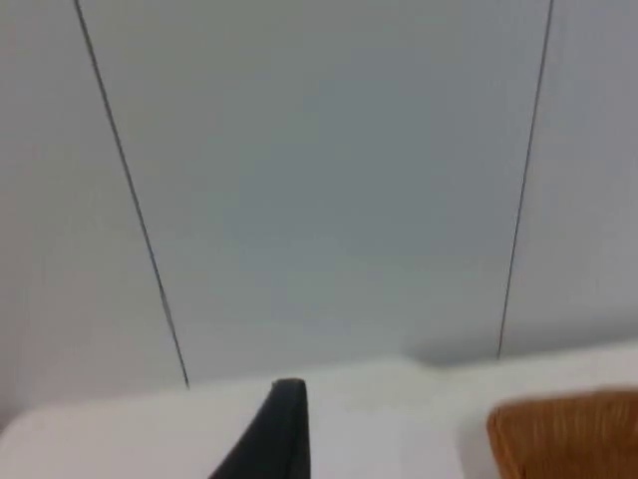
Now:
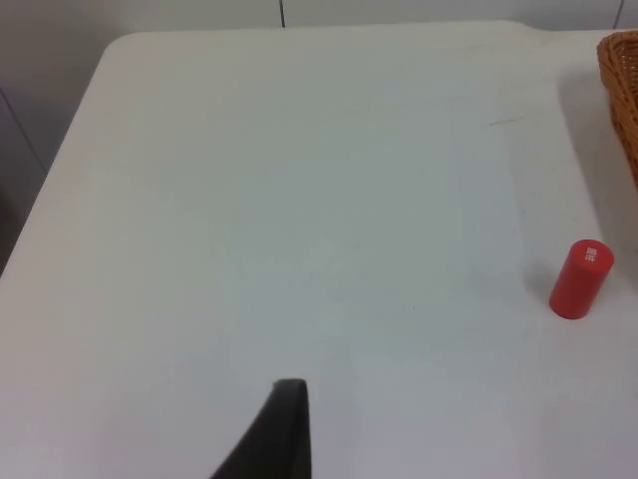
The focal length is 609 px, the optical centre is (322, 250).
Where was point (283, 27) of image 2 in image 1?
[187, 387]
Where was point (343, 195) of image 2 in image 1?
out of view
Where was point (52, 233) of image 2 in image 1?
out of view
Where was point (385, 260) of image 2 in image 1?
out of view
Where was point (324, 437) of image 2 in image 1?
out of view
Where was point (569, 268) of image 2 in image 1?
out of view
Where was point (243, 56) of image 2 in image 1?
[146, 429]
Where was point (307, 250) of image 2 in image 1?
out of view
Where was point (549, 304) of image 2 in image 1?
out of view
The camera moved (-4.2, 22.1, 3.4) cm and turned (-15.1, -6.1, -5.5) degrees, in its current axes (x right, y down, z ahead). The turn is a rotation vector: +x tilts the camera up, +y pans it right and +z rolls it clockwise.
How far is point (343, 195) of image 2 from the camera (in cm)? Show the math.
Same point in image 1: out of view, so can't triangulate
Depth by eye ~ 55.7 cm
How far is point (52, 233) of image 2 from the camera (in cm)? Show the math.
Same point in image 1: out of view, so can't triangulate
Depth by eye ~ 53.8 cm
